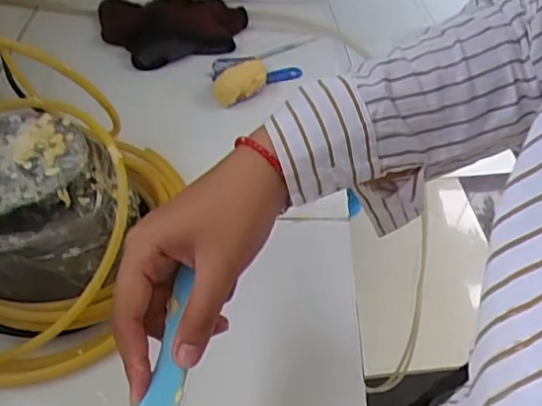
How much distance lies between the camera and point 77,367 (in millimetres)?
412

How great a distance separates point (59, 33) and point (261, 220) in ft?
1.692

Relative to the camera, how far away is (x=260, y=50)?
697mm

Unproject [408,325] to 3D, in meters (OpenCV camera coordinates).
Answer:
(0.200, 0.178, 0.837)

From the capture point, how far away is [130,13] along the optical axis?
2.304 feet

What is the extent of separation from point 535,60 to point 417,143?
0.252 feet

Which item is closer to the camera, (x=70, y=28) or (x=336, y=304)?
(x=336, y=304)

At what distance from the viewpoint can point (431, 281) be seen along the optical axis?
95.7cm

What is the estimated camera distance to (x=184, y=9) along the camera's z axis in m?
0.705

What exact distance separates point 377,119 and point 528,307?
0.508 ft

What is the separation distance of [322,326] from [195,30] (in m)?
0.418

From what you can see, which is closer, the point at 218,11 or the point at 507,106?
the point at 507,106

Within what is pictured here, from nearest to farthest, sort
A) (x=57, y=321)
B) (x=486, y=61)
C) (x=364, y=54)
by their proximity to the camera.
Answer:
(x=486, y=61) < (x=57, y=321) < (x=364, y=54)

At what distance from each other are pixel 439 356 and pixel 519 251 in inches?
33.48

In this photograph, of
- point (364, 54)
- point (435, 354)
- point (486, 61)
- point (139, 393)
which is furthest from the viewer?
point (435, 354)

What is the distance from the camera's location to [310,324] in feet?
1.408

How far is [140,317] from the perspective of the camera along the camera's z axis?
0.290 meters

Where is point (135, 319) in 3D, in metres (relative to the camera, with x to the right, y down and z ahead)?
(-0.067, 0.058, 0.289)

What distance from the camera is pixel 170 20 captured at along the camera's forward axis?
686 mm

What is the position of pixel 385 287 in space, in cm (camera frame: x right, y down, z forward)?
(16.3, 12.2, 82.5)

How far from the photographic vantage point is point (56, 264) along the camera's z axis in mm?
402

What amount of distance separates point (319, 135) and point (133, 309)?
0.133 meters

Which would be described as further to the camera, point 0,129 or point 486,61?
point 0,129
